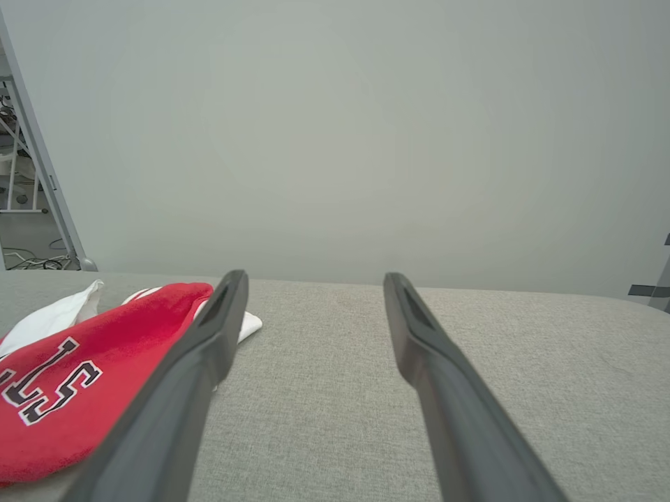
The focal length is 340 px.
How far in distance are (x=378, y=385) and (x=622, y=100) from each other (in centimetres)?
51.8

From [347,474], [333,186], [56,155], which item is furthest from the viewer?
[56,155]

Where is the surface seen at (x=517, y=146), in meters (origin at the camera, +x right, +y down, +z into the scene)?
(0.273, -0.157, 0.534)

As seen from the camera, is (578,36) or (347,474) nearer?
(347,474)

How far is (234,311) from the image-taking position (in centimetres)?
9.3

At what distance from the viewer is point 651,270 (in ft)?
1.898

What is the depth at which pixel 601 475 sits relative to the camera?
0.229 meters

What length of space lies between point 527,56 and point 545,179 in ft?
0.593

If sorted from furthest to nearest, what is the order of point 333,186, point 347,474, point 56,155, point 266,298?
point 56,155, point 333,186, point 266,298, point 347,474

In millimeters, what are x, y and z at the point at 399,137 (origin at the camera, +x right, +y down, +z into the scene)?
(102, -182, 555)

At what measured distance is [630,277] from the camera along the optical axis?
0.590m

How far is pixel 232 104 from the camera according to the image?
57.7 cm

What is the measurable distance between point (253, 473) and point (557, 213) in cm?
57.1

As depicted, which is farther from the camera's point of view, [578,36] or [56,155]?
[56,155]

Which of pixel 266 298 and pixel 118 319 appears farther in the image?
pixel 266 298

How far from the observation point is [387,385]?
29.2 cm

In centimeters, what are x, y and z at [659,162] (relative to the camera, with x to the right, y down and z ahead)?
(46.5, -12.8, 51.1)

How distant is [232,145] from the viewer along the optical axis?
609 millimetres

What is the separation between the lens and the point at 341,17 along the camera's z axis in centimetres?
49.5

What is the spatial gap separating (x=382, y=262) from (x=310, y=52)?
1.244ft

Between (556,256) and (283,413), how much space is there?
54.0cm

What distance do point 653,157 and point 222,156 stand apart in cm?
67.8

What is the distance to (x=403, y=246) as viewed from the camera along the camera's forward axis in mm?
637
